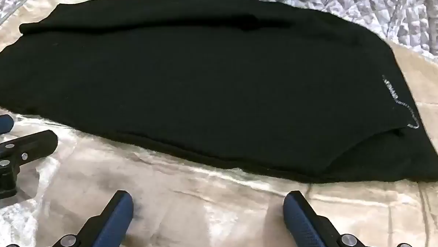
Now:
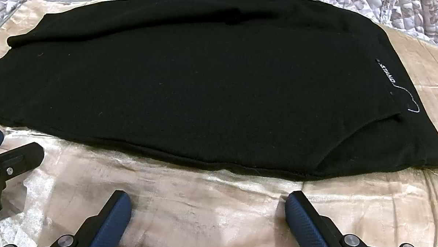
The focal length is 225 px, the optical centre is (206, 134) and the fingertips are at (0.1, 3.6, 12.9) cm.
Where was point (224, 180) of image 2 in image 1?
[236, 179]
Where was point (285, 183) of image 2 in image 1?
[292, 183]
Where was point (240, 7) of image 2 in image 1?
[255, 13]
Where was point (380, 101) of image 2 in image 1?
[383, 115]
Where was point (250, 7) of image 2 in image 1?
[265, 14]
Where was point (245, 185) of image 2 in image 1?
[256, 184]
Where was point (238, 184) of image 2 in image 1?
[249, 183]
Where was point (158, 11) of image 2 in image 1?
[174, 11]
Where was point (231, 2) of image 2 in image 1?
[246, 8]
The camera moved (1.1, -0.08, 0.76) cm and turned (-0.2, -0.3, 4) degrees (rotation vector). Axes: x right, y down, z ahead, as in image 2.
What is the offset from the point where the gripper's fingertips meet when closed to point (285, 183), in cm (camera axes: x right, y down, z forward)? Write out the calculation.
Match in image 1: (292, 183)
Lens distortion: too large to triangulate
Estimated depth ≈ 11.7 cm
Right of the camera ≈ 4.3 cm
Down from the camera ≈ 2.7 cm
Offset = (right, down, depth) - fingertips = (4.3, 2.7, 11.7) - (0.1, 3.6, 12.9) = (4.2, -0.9, -1.2) cm
Would closing now pinch that exact spot? maybe
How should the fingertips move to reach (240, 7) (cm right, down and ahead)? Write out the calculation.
Match in image 1: (255, 13)
Lens distortion: too large to triangulate
Estimated depth ≈ 23.0 cm
Right of the camera ≈ 3.9 cm
Down from the camera ≈ -14.7 cm
Offset = (right, down, depth) - fingertips = (3.9, -14.7, 23.0) - (0.1, 3.6, 12.9) = (3.8, -18.3, 10.1) cm
Would closing now pinch that exact spot? no
